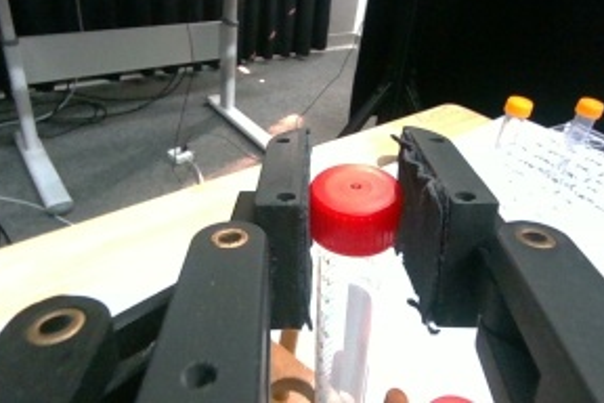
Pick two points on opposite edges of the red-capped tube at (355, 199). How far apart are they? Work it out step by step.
Real size ≈ 2.1 cm
Edge pixels: (355, 164), (355, 257)
Size in pixels = 257 − 164 = 93 px
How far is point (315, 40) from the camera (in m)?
2.78
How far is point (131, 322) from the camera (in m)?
0.06
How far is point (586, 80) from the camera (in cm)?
108.7
